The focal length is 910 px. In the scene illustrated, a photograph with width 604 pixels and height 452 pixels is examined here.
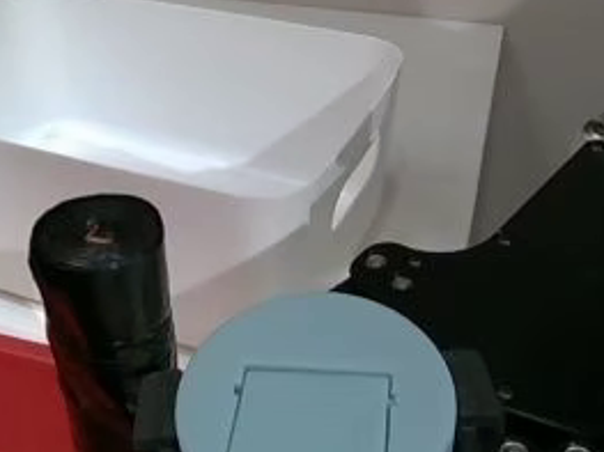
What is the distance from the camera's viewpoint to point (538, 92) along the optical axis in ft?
2.964

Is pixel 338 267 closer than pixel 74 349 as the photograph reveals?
No

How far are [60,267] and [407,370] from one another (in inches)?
6.11

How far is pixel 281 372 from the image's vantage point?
172 millimetres

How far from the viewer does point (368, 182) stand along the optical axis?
0.541 metres

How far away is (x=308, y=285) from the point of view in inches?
18.97

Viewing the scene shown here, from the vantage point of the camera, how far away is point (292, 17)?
89.0cm

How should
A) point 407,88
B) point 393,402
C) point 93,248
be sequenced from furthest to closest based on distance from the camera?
point 407,88 > point 93,248 > point 393,402

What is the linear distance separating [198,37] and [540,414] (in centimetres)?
47.1

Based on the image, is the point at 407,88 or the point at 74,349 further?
the point at 407,88

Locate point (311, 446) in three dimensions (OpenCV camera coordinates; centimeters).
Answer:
(0.2, 3.8, 16.4)

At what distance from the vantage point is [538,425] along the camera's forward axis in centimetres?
19.9

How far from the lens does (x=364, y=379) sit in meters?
0.171

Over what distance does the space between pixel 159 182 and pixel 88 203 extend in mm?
108

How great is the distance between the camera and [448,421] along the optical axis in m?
0.167

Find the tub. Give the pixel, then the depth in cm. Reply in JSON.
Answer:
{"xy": [311, 425], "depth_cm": 16.6}

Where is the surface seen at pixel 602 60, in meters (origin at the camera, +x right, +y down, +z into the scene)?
(0.292, -0.161, 0.871)

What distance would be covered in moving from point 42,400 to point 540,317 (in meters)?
0.263
